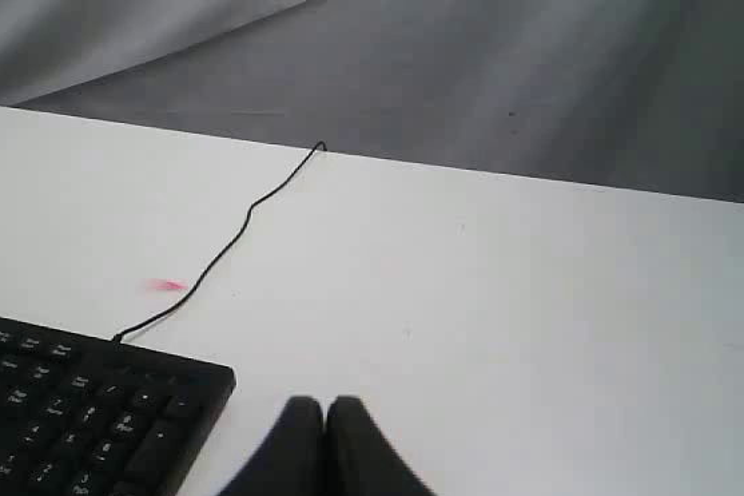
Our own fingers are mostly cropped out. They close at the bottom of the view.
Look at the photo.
Measured from the fingertips, the keyboard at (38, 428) is 24.7 centimeters away.
